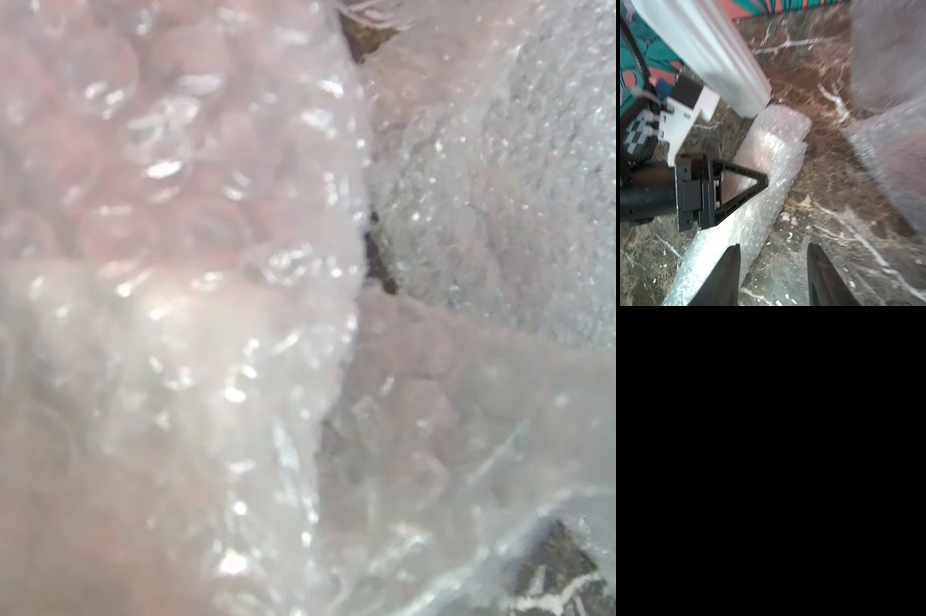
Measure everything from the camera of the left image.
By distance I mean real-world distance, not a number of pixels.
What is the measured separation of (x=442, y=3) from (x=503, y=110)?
0.06 m

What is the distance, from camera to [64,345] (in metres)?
0.06

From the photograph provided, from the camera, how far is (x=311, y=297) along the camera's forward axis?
81 mm

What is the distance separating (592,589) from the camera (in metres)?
0.29

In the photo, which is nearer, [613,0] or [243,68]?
[243,68]

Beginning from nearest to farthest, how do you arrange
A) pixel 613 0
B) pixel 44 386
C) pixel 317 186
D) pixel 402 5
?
pixel 44 386 < pixel 317 186 < pixel 402 5 < pixel 613 0

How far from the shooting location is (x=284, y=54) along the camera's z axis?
8.3 cm

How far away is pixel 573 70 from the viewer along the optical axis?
29.2 cm

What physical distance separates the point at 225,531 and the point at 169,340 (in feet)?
0.07

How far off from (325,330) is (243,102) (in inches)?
1.10

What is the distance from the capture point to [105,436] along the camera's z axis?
0.06m

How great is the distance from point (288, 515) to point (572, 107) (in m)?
0.26

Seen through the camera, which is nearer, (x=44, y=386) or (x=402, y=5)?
(x=44, y=386)

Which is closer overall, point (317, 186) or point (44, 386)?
point (44, 386)

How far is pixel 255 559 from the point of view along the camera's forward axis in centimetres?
7.1

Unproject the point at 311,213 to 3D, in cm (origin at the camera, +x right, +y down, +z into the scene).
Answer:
(0.0, -1.1, 8.2)

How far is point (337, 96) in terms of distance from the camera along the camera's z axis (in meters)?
0.09

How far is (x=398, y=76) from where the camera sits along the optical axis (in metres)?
0.20

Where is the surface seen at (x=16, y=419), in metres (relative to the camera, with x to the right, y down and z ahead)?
(-0.029, 0.011, 0.059)

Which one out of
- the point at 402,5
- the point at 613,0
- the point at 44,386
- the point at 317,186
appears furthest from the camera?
the point at 613,0

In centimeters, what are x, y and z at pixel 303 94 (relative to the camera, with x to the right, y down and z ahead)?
(-0.1, -2.5, 8.4)

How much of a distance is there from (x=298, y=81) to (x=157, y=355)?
1.51 inches
